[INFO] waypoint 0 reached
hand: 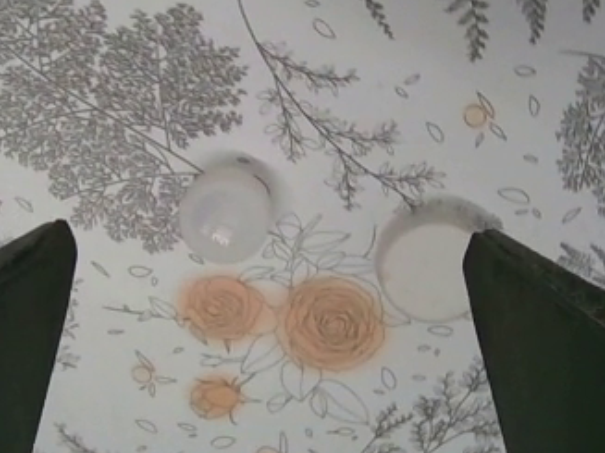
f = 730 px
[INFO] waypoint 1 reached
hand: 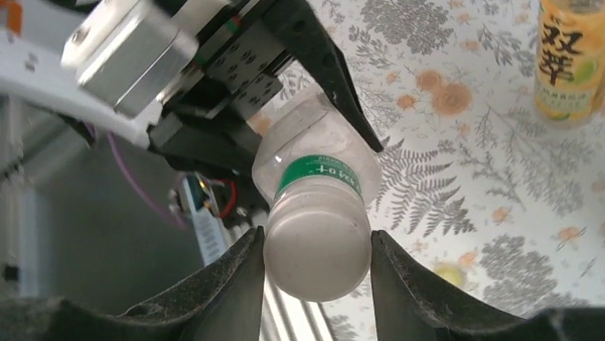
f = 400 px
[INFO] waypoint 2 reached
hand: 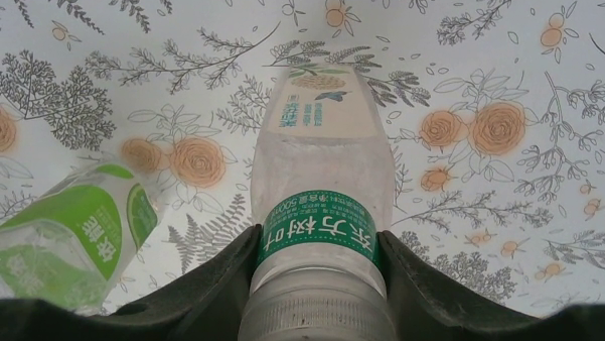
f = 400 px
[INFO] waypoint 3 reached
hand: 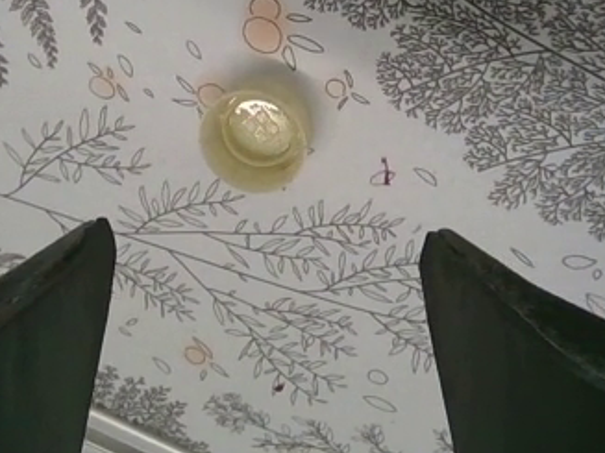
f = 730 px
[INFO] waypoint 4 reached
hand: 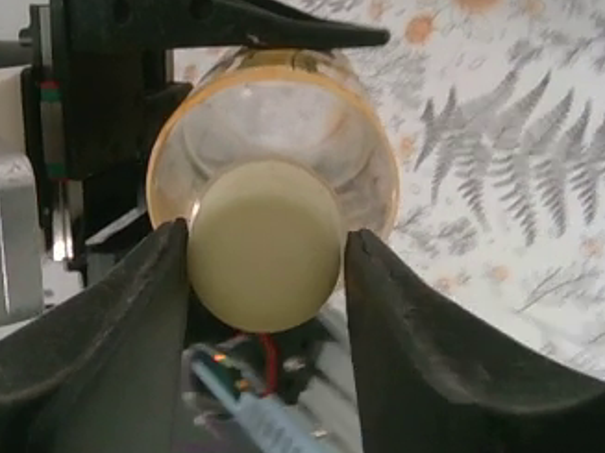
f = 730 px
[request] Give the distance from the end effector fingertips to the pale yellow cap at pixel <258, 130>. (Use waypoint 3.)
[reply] The separation between the fingertips and the pale yellow cap at pixel <258, 130> measures 6.1 cm.
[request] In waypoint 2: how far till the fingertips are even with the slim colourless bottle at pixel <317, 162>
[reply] The axial distance from the jaws to the slim colourless bottle at pixel <317, 162> is 2.4 cm.
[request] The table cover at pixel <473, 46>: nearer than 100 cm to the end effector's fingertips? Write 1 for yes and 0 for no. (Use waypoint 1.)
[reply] 1
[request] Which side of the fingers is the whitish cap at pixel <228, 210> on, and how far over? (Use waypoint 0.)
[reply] To be in line with the whitish cap at pixel <228, 210>, the fingertips should slide 1.4 cm to the left.
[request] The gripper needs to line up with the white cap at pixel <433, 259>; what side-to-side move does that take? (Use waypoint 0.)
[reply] Measured sideways from the fingers, the position of the white cap at pixel <433, 259> is 5.5 cm to the right.
